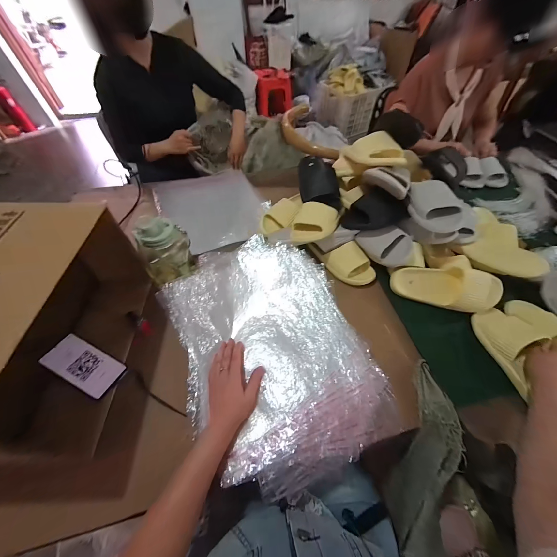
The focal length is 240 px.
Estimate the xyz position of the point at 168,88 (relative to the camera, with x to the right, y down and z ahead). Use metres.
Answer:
(-0.465, -0.805, 0.998)

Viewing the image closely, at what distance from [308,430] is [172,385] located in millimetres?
294

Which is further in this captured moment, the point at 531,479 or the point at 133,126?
the point at 133,126

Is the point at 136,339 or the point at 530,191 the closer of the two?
the point at 136,339

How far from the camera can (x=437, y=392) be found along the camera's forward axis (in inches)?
18.68

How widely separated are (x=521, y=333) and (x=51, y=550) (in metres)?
1.52

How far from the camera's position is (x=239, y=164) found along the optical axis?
104.2cm

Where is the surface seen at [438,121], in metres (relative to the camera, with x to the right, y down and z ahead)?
(0.710, -0.699, 1.047)

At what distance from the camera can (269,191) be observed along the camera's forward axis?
903 millimetres

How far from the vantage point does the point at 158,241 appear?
492 millimetres

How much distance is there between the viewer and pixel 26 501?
36.2 cm

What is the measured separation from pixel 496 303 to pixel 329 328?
0.43 meters

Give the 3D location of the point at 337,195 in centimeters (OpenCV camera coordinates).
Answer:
(17.3, -24.4, 68.9)

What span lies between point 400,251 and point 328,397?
41.7 centimetres

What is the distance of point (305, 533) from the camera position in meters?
0.29

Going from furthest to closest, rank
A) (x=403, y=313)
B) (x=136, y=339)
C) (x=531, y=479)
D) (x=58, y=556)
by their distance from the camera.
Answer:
(x=58, y=556) → (x=403, y=313) → (x=136, y=339) → (x=531, y=479)

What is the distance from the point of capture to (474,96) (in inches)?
41.56

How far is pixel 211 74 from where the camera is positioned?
3.265 ft

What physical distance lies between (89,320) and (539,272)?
3.476ft

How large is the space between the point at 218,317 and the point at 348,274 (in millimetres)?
365

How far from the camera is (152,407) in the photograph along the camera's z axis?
47.6 centimetres

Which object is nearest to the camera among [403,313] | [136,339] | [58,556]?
[136,339]

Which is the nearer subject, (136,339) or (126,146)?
(136,339)
